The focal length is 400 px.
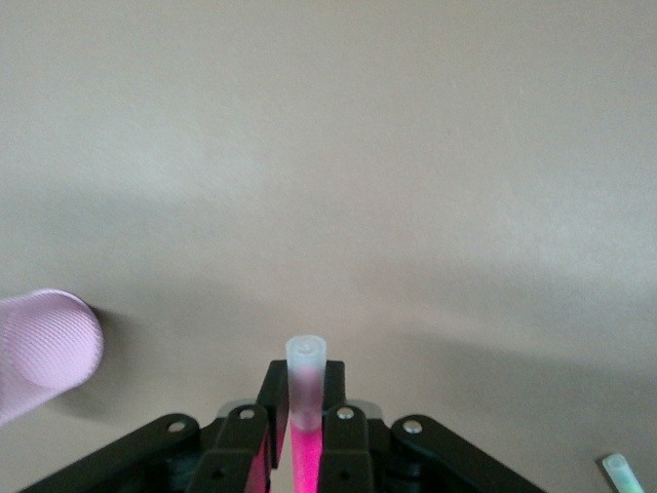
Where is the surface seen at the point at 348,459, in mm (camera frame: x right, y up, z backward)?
(4, -48, -91)

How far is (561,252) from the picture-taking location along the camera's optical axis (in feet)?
0.940

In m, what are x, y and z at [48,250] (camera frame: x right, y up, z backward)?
(-0.227, 0.001, -0.316)

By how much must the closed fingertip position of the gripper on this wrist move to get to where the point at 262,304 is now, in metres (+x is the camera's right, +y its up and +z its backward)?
(-0.043, 0.021, -0.141)

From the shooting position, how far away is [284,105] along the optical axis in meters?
0.295

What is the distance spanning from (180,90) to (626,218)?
341mm

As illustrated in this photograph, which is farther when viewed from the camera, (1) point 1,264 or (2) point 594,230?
(1) point 1,264

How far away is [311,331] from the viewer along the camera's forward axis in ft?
0.997

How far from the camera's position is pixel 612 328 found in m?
0.287

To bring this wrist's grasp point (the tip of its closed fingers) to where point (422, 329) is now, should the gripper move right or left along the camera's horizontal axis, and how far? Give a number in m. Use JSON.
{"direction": "right", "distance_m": 0.078}

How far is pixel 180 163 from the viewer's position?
0.303 meters

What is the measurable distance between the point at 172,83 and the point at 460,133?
0.715ft

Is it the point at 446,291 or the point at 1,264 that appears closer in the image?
the point at 446,291

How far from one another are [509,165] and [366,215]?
10.8cm

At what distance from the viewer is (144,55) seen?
0.300m

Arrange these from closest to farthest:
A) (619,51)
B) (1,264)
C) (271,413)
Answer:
(271,413)
(619,51)
(1,264)

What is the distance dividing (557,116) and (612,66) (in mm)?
49

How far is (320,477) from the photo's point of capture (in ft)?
0.279

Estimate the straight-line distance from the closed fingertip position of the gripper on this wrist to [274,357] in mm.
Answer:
148

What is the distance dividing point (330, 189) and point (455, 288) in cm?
11.8

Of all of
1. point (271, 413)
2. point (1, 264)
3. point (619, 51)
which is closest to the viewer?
point (271, 413)

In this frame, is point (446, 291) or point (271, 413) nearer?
point (271, 413)

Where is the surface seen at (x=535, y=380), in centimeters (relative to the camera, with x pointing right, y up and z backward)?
(15.2, -9.6, -29.4)

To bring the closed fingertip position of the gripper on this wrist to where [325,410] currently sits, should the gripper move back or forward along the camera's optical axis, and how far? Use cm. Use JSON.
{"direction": "back", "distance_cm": 3.9}

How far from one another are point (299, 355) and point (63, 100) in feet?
0.982

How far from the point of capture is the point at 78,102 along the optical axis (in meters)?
0.307

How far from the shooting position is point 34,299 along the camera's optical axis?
27.8 centimetres
